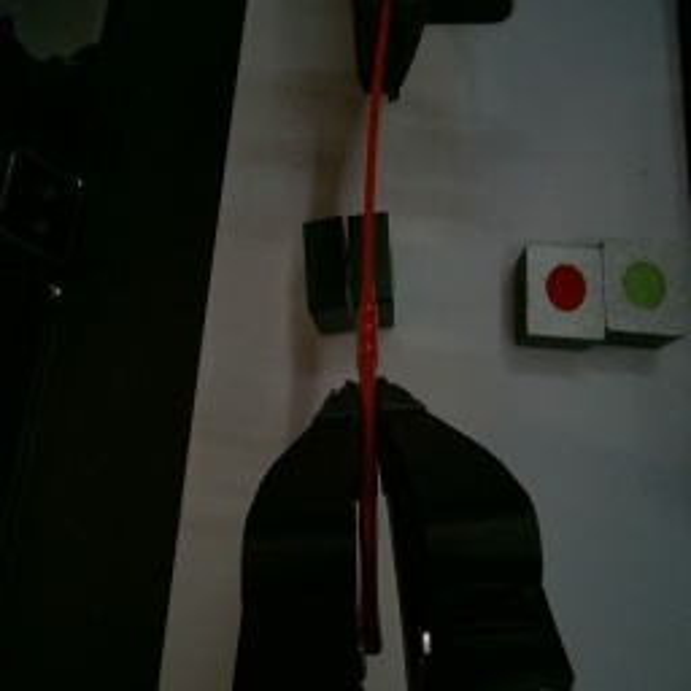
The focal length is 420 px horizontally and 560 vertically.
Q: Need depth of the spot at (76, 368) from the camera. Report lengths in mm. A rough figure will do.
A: about 229mm
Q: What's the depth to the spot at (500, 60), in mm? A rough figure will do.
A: about 234mm
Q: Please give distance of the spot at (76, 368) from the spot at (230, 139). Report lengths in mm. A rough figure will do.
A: about 129mm
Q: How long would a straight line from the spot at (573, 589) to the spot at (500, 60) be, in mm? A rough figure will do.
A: about 207mm
